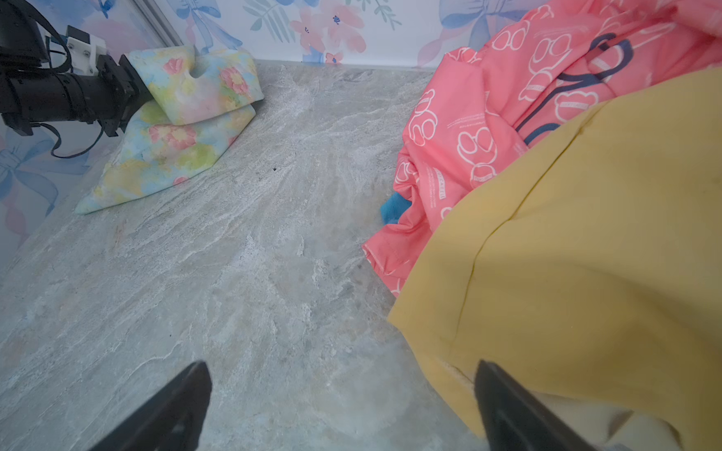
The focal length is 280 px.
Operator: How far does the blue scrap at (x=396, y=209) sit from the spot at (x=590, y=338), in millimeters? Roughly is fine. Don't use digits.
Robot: One hundred ninety-five millimetres.
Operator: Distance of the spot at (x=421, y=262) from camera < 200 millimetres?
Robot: No.
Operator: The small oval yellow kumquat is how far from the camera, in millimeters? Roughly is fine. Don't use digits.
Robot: Not in this picture.
